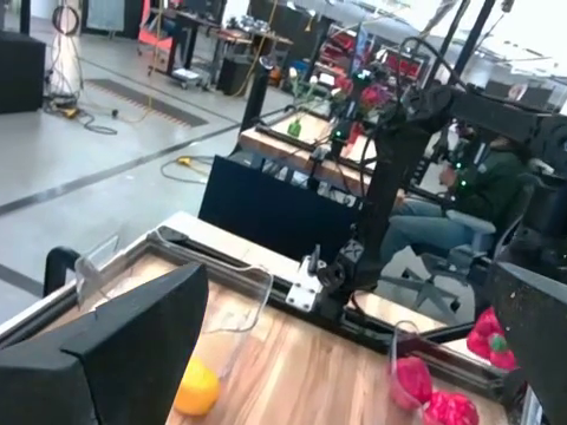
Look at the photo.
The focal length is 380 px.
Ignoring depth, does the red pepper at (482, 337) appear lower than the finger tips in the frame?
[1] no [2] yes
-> 2
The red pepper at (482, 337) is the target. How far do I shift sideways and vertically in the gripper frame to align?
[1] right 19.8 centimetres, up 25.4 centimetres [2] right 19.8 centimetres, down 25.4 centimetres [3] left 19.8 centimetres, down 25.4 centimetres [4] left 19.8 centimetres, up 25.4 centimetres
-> 2
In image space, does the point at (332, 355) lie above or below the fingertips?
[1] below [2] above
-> 1
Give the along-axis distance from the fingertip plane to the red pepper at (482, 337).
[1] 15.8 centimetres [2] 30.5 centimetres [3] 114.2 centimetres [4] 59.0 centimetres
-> 2
